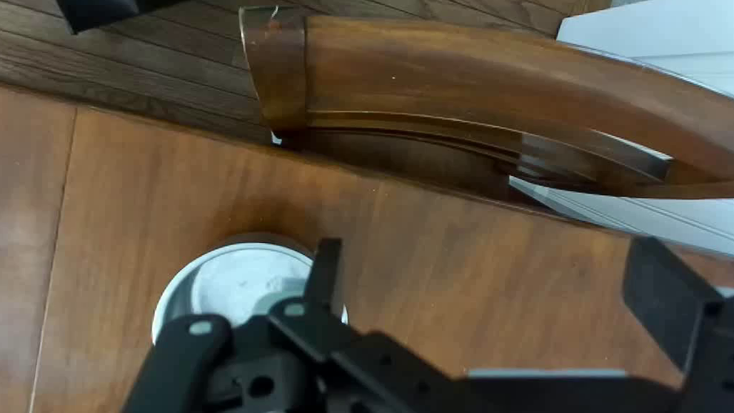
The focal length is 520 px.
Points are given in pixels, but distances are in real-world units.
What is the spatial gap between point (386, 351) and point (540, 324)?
0.53 meters

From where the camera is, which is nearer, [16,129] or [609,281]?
[16,129]

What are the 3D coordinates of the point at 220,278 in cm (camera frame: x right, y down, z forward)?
(-13.8, 6.8, 50.2)

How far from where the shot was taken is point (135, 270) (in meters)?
0.49

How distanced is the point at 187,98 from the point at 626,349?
1.03 meters

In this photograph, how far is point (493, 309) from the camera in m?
0.56

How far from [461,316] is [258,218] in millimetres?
238

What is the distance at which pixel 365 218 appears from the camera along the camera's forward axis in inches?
20.36

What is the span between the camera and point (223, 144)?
48.0 cm

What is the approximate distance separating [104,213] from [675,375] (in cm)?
65.4

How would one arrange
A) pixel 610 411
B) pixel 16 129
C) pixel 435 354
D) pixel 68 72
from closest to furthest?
pixel 610 411, pixel 16 129, pixel 435 354, pixel 68 72

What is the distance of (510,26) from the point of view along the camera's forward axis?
1.32m

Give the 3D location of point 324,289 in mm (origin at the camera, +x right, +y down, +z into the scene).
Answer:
(-10, 20, 127)

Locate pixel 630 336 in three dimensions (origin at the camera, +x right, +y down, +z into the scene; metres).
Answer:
(0.307, 0.152, 0.601)

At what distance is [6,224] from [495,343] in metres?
0.49

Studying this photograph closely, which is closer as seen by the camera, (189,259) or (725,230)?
(189,259)

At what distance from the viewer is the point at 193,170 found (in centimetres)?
48.1

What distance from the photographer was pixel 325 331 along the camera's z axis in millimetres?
107

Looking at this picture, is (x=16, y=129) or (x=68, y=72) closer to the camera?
(x=16, y=129)

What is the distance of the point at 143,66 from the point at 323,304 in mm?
1217

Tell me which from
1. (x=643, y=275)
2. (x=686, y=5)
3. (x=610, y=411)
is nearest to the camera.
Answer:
(x=610, y=411)

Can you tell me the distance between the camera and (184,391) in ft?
0.30

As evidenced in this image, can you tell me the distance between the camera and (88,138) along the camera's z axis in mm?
461
